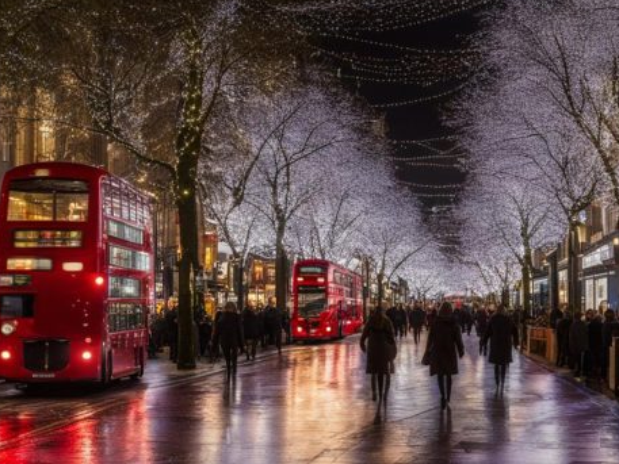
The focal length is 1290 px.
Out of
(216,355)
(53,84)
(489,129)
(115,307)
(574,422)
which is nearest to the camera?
(574,422)

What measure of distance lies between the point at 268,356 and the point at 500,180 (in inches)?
952

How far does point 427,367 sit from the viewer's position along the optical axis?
1450 inches

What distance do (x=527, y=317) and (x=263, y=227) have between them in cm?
1643

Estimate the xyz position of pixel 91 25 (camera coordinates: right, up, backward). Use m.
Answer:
(-4.01, 3.81, -23.59)

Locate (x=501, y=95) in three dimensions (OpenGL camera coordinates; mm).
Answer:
(6637, 4721, -44336)

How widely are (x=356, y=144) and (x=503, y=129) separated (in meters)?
22.5

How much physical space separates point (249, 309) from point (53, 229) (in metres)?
17.8

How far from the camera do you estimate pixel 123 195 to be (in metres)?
27.6

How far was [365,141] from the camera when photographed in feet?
217

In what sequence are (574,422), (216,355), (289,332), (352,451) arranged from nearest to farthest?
(352,451) → (574,422) → (216,355) → (289,332)

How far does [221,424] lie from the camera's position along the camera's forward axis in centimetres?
1890

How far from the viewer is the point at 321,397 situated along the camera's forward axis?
2462 centimetres

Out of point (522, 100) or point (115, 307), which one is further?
point (522, 100)

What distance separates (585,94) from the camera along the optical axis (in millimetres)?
35095

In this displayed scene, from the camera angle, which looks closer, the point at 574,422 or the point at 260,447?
the point at 260,447

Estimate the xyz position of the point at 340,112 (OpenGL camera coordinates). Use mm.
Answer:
(1498, 5733, -61793)

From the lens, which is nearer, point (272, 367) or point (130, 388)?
point (130, 388)

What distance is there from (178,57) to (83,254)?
1348 cm

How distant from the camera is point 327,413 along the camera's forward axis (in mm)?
20904

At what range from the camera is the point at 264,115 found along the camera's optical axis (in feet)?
181

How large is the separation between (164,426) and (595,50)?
2030 cm

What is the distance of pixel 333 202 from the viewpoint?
7399 cm
